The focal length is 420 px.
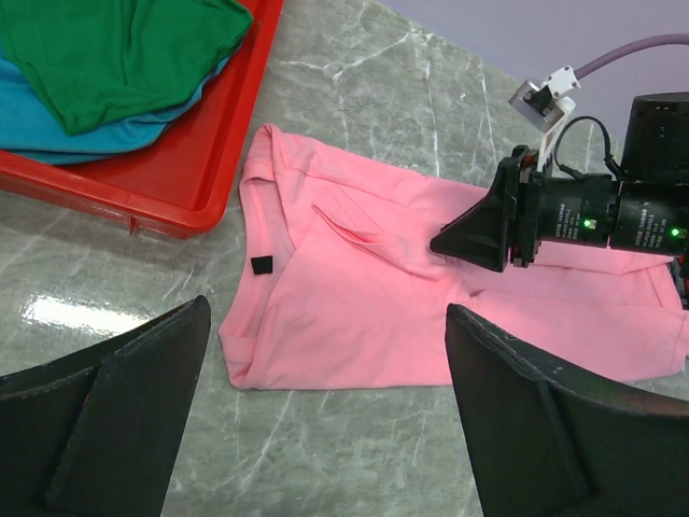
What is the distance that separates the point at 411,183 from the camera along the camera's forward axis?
0.480 metres

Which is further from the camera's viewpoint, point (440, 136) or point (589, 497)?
point (440, 136)

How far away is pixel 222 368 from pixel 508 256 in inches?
10.72

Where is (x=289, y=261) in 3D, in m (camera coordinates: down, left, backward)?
(0.000, 0.049, -0.386)

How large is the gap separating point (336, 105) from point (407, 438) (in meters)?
0.358

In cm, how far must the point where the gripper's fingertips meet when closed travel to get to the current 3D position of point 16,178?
23.0

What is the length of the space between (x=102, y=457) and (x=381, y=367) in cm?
32.9

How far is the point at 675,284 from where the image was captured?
0.590m

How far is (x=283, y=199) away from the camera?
396mm

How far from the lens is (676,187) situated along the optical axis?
31.0cm

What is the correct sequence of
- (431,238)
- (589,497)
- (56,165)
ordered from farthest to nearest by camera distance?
1. (431,238)
2. (56,165)
3. (589,497)

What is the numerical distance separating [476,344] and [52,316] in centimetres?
31.1

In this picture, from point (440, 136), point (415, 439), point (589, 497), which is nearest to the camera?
point (589, 497)

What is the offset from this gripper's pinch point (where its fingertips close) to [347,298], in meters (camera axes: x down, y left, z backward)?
(0.018, -0.010, -0.250)

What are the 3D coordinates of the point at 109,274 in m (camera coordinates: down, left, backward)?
(0.010, 0.182, -0.326)

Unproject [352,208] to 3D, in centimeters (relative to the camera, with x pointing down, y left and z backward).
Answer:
(-5.5, -1.0, -43.6)

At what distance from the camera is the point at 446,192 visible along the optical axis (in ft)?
1.638

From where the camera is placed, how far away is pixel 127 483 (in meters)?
0.094

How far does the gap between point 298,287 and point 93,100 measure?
0.217m

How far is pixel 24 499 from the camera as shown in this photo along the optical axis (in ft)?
0.223

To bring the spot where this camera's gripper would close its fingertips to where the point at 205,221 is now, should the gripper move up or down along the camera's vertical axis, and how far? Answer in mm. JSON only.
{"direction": "up", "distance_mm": 45}

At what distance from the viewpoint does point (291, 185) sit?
40.2 centimetres

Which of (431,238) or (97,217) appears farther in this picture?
(431,238)

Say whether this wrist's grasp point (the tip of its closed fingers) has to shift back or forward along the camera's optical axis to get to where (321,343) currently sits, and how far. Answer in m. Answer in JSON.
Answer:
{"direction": "forward", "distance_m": 0.224}

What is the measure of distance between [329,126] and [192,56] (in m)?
0.152

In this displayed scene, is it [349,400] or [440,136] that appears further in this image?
[440,136]

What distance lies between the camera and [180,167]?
1.216ft
